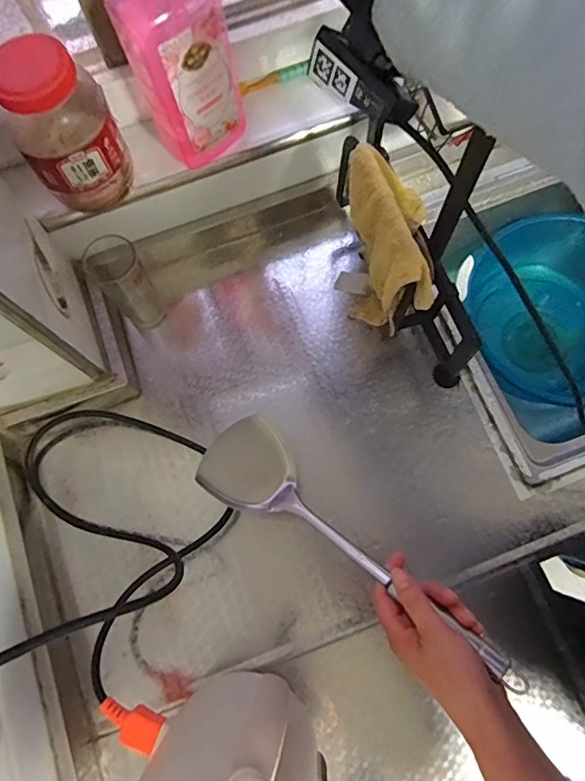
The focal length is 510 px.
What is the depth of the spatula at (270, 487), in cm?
48.4
